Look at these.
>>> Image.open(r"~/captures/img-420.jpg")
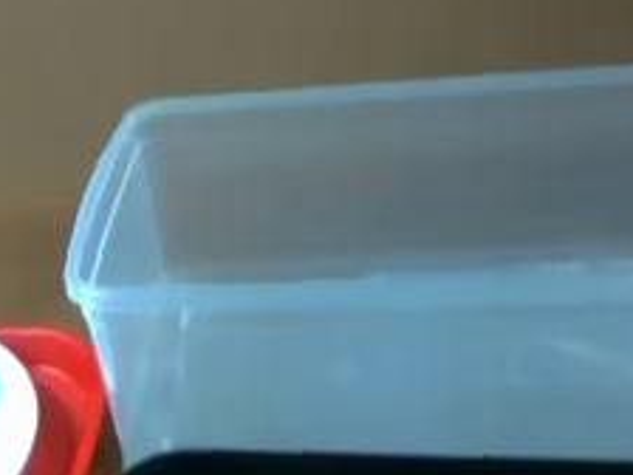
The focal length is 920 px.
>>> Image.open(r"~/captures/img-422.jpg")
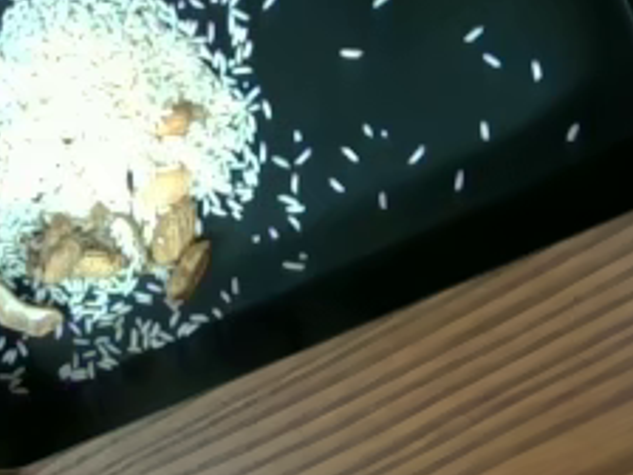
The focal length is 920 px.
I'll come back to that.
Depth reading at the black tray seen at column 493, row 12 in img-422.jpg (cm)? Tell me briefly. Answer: Around 30.2 cm.
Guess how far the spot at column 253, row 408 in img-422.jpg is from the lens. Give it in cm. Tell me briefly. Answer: 34.0 cm from the camera.
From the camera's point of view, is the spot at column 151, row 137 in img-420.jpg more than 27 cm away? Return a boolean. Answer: True
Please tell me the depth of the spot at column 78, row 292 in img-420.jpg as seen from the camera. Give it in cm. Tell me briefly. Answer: That's 29.1 cm.
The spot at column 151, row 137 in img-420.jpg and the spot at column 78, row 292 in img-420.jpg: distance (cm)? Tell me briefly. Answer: Roughly 14.8 cm in a straight line.
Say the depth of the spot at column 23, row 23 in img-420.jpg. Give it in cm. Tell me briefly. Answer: Roughly 55.5 cm.
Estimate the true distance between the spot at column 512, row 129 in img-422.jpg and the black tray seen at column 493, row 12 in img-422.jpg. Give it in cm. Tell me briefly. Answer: Straight line: 3.7 cm.
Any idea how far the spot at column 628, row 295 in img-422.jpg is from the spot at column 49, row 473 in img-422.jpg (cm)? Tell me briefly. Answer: About 21.8 cm, straight-line.
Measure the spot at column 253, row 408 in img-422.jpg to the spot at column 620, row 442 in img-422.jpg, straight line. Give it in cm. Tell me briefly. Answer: My estimate is 12.5 cm.
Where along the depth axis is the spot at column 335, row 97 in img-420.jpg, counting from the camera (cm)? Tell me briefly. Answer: I'd estimate 43.7 cm.
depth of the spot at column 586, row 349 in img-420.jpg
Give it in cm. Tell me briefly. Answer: 30.0 cm from the camera.
